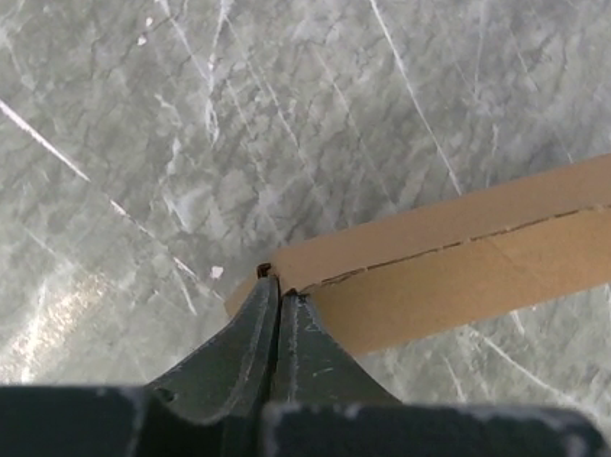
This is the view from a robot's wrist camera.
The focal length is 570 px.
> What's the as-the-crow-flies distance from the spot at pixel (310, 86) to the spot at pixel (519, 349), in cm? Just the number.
18.6
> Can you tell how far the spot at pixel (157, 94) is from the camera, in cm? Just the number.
28.3
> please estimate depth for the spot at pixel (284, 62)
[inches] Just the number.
11.8
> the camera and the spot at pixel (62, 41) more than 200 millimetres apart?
Yes
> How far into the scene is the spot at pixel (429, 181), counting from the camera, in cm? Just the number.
31.3
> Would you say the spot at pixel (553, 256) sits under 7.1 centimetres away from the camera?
No
